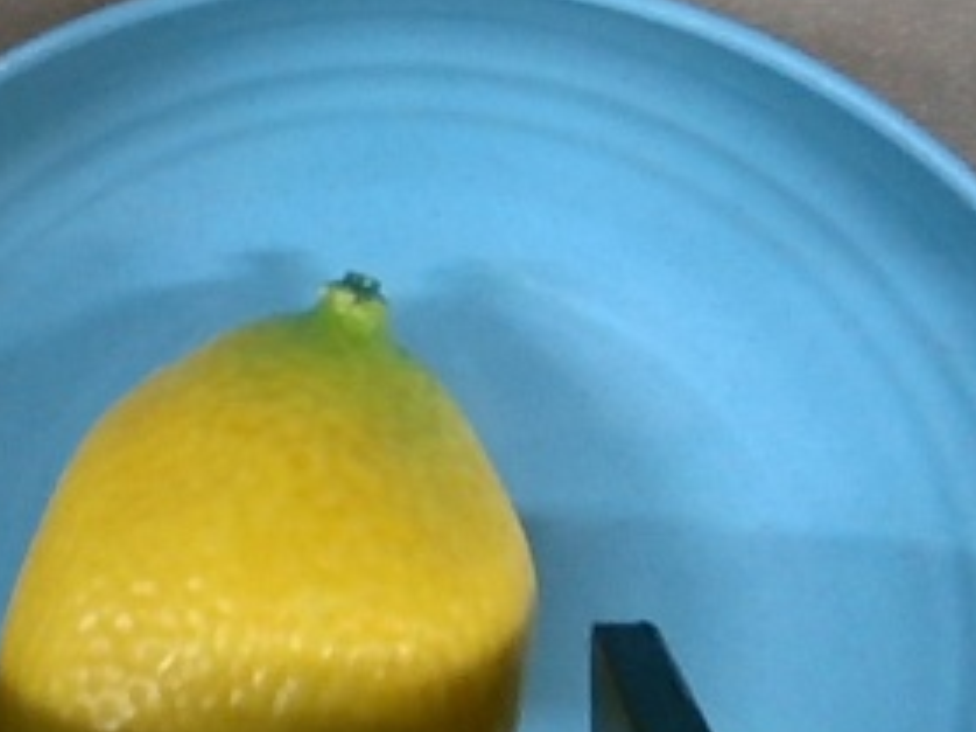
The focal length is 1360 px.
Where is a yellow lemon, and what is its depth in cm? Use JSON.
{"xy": [257, 653], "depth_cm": 12.9}
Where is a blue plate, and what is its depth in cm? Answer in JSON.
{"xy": [890, 337], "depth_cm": 16.8}
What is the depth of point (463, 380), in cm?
17.8
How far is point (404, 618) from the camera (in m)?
0.134
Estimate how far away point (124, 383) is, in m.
0.180
